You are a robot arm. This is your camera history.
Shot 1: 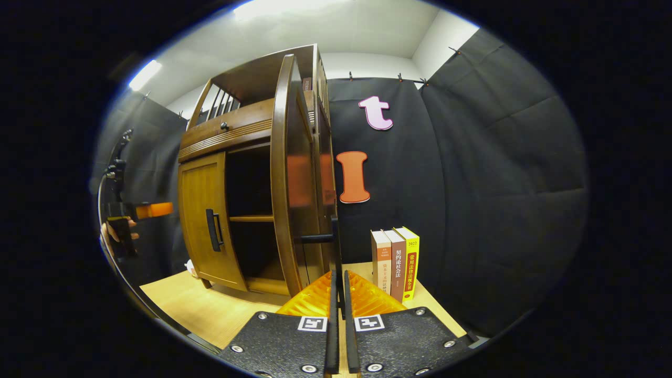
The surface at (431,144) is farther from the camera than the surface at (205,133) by 47 cm.
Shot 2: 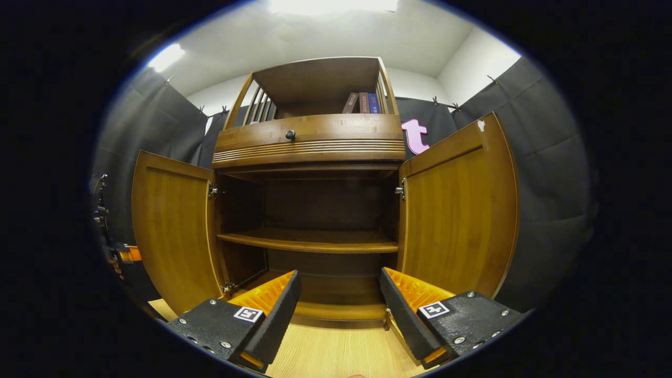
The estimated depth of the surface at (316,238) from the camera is 53 cm.
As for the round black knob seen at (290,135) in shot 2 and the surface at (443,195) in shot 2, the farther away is the round black knob seen at (290,135) in shot 2.
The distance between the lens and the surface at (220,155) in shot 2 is 42 cm.
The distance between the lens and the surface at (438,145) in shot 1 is 89 cm.
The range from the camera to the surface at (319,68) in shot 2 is 56 cm.
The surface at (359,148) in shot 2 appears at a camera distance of 39 cm.
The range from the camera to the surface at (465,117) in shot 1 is 62 cm.
